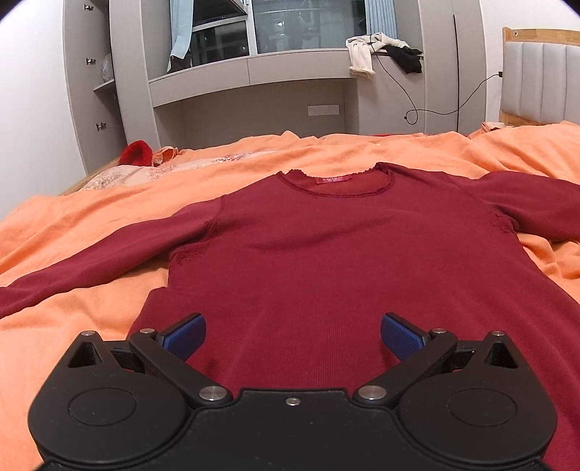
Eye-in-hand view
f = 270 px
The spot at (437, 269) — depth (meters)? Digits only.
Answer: 0.223
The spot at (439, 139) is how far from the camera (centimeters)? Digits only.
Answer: 52.7
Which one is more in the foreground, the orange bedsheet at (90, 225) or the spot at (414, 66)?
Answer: orange bedsheet at (90, 225)
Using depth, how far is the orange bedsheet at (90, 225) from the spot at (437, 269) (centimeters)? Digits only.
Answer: 53.3
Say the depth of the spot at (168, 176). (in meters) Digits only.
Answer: 0.527
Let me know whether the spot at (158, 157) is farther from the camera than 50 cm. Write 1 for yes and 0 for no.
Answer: 1
